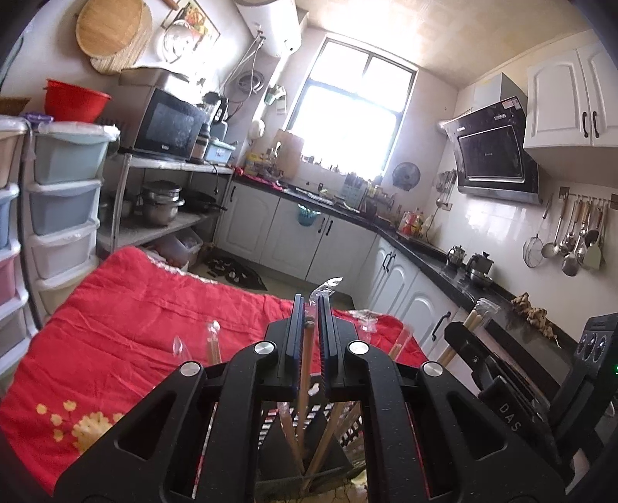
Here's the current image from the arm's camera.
> Is the spot at (265, 164) at a shallower depth than the spot at (163, 220)? True or false?
False.
> Measure the spot at (280, 79) to the spot at (448, 118), straight line. Measure in feet. Digits only.
6.2
> Could you estimate how far the spot at (448, 118) is from the camera in feet? Digits only.
6.8
> How much distance lies between the spot at (163, 220) and the spot at (265, 164), point to point in feet? Digits only.
4.2
> How far from the camera would you say the spot at (280, 79) is in feet? Digits only.
6.7
> Estimate the distance between the camera and the spot at (134, 369). Measure in feet. Digits only.
0.8
> What is the true 3D distance from the spot at (448, 161) to the spot at (134, 369) in feet? Digits only.
8.7
